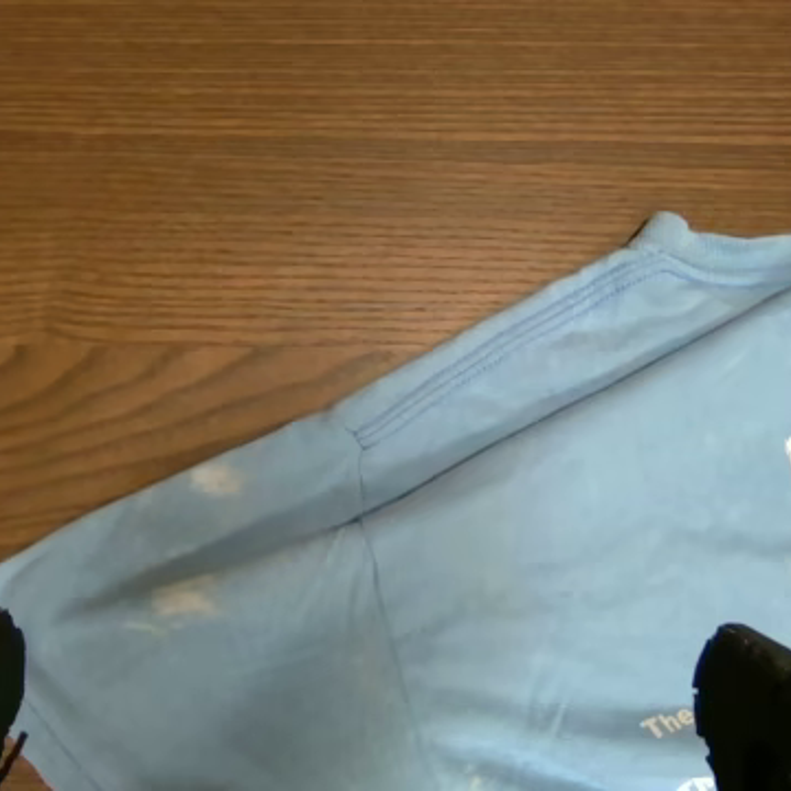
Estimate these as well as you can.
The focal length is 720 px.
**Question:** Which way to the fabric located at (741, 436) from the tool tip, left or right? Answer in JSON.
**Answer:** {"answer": "right"}

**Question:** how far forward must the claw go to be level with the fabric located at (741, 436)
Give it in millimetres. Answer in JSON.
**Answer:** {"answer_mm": 187}

